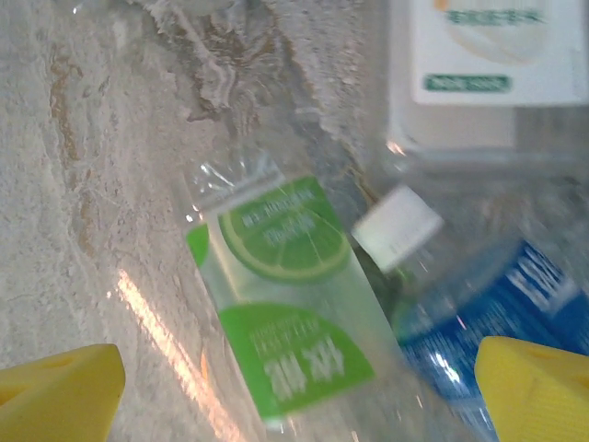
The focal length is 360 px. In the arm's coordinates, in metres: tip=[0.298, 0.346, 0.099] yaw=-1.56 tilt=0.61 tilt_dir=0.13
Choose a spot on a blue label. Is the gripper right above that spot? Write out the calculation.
Blue label: pixel (515, 295)
Where the gripper would land: (306, 340)
Gap right in the picture ≈ 0.066 m
Gap up in the picture ≈ 0.014 m
Picture right, in the arm's axes = (cos(yaw), sin(yaw)) = (cos(-1.56), sin(-1.56)) = (0.011, -1.000)
Picture up, in the arm's axes = (-sin(yaw), cos(yaw)) = (1.000, 0.011)
Move = gap right × picture right + gap up × picture up = 0.066 × (0.011, -1.000) + 0.014 × (1.000, 0.011) = (0.015, -0.066) m
Target = tip + move = (0.298, 0.346) + (0.015, -0.066) = (0.313, 0.280) m
Length of the move = √(0.015² + (-0.066)²) = 0.068 m
Lined up (within 0.02 m)? 0.068 ≥ 0.02, so no
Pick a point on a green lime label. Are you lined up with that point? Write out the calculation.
Green lime label: pixel (286, 314)
Where the gripper would land: (306, 340)
Gap right in the picture ≈ -0.007 m
Gap up in the picture ≈ 0.009 m
Picture right, in the arm's axes = (cos(yaw), sin(yaw)) = (cos(-1.56), sin(-1.56)) = (0.011, -1.000)
Picture up, in the arm's axes = (-sin(yaw), cos(yaw)) = (1.000, 0.011)
Move = gap right × picture right + gap up × picture up = -0.007 × (0.011, -1.000) + 0.009 × (1.000, 0.011) = (0.009, 0.007) m
Target = tip + move = (0.298, 0.346) + (0.009, 0.007) = (0.307, 0.353) m
Length of the move = √(0.009² + 0.007²) = 0.011 m
Lined up (within 0.02 m)? 0.011 < 0.02, so yes
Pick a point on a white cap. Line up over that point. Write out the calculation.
White cap: pixel (398, 226)
Where the gripper would land: (306, 340)
Gap right in the picture ≈ 0.033 m
Gap up in the picture ≈ 0.039 m
Picture right, in the arm's axes = (cos(yaw), sin(yaw)) = (cos(-1.56), sin(-1.56)) = (0.011, -1.000)
Picture up, in the arm's axes = (-sin(yaw), cos(yaw)) = (1.000, 0.011)
Move = gap right × picture right + gap up × picture up = 0.033 × (0.011, -1.000) + 0.039 × (1.000, 0.011) = (0.039, -0.033) m
Target = tip + move = (0.298, 0.346) + (0.039, -0.033) = (0.337, 0.313) m
Length of the move = √(0.039² + (-0.033)²) = 0.051 m
Lined up before moving (within 0.02 m)? 0.051 ≥ 0.02, so no
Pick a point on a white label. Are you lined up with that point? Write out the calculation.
White label: pixel (488, 55)
Where the gripper would land: (306, 340)
Gap right in the picture ≈ 0.067 m
Gap up in the picture ≈ 0.098 m
Picture right, in the arm's axes = (cos(yaw), sin(yaw)) = (cos(-1.56), sin(-1.56)) = (0.011, -1.000)
Picture up, in the arm's axes = (-sin(yaw), cos(yaw)) = (1.000, 0.011)
Move = gap right × picture right + gap up × picture up = 0.067 × (0.011, -1.000) + 0.098 × (1.000, 0.011) = (0.099, -0.066) m
Target = tip + move = (0.298, 0.346) + (0.099, -0.066) = (0.397, 0.280) m
Length of the move = √(0.099² + (-0.066)²) = 0.119 m
Lined up (within 0.02 m)? 0.119 ≥ 0.02, so no
